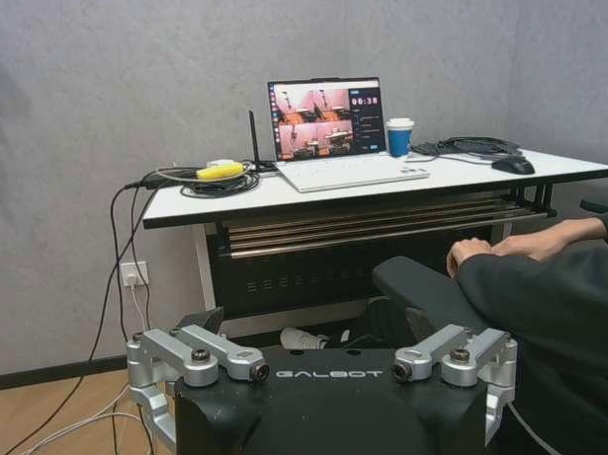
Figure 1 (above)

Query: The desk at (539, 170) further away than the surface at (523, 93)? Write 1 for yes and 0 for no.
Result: 0
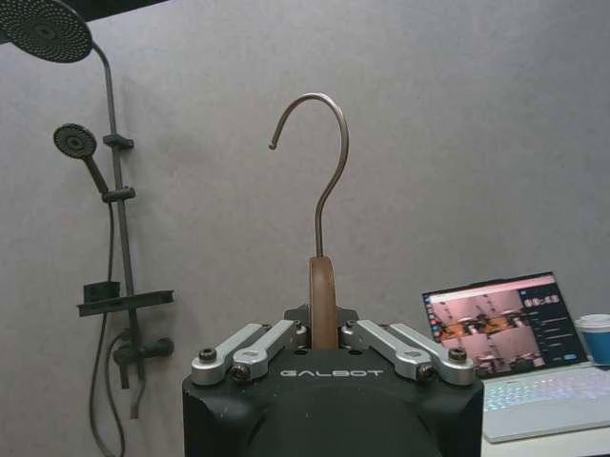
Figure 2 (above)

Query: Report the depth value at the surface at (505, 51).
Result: 1.19 meters
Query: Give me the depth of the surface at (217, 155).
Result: 1.29 meters
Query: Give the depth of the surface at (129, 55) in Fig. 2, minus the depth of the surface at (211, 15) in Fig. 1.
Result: 0.21 meters
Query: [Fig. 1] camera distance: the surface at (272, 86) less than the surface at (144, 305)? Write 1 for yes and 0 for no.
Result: 1
